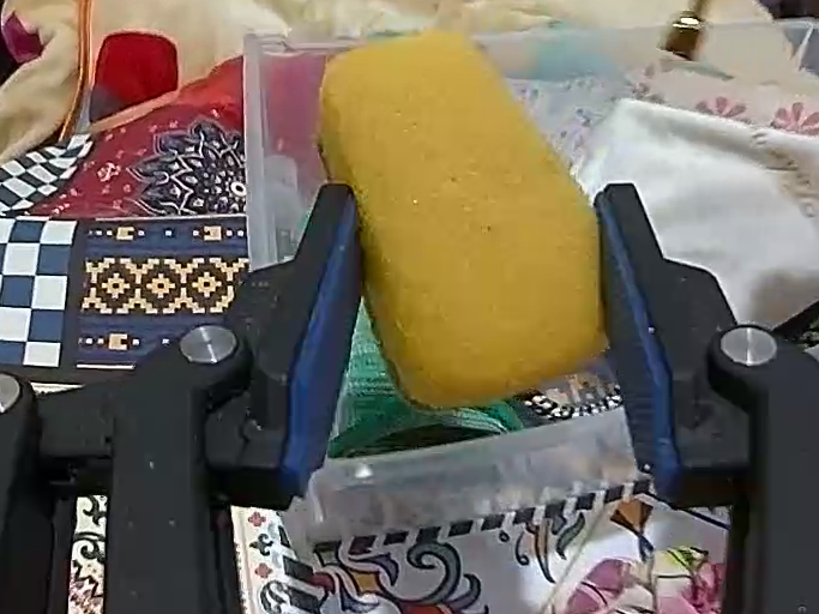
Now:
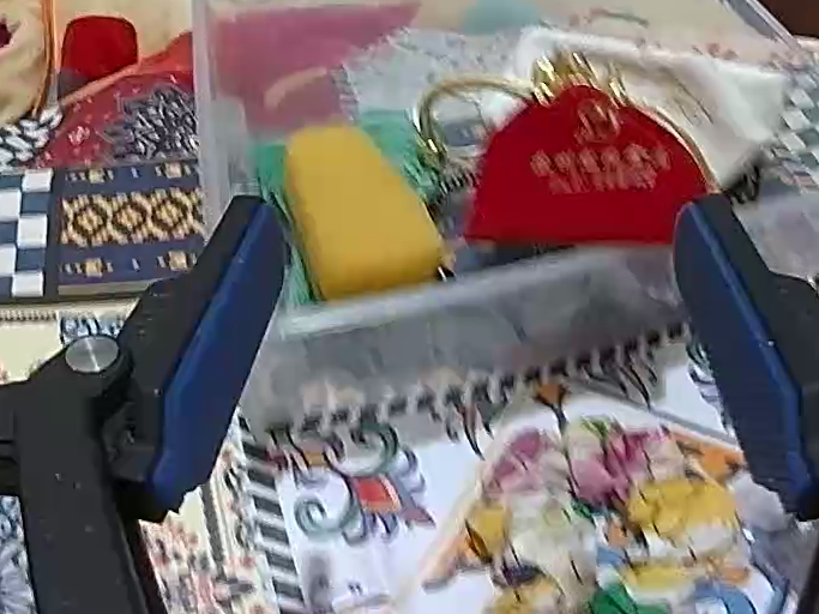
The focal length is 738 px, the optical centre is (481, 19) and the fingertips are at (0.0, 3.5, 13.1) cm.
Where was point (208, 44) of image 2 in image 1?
[258, 89]
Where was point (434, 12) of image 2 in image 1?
[502, 57]
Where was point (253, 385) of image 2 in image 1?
[305, 494]
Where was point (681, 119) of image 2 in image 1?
[792, 207]
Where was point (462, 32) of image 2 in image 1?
[531, 80]
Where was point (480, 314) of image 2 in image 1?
[557, 422]
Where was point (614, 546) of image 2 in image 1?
out of view
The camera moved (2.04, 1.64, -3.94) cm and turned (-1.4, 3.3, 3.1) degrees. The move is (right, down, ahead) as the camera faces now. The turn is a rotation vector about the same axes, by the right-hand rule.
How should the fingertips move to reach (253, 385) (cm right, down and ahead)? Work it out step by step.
Match in image 1: (305, 494)
Lens distortion: too large to triangulate
Depth by eye ≈ 18.9 cm
Right of the camera ≈ -6.6 cm
Down from the camera ≈ 10.7 cm
From the fingertips = (right, down, depth) − fingertips = (-6.6, 10.7, 18.9) − (0.0, 3.5, 13.1) = (-6.6, 7.2, 5.8) cm
If I closed now, would that point be between the fingertips? no
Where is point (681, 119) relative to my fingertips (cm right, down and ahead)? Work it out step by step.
Match in image 1: (792, 207)
Lens distortion: too large to triangulate
Depth by eye ≈ 26.8 cm
Right of the camera ≈ 7.5 cm
Down from the camera ≈ 3.7 cm
From the fingertips = (right, down, depth) − fingertips = (7.5, 3.7, 26.8) − (0.0, 3.5, 13.1) = (7.5, 0.2, 13.7) cm
If I closed now, would that point be between the fingertips? no
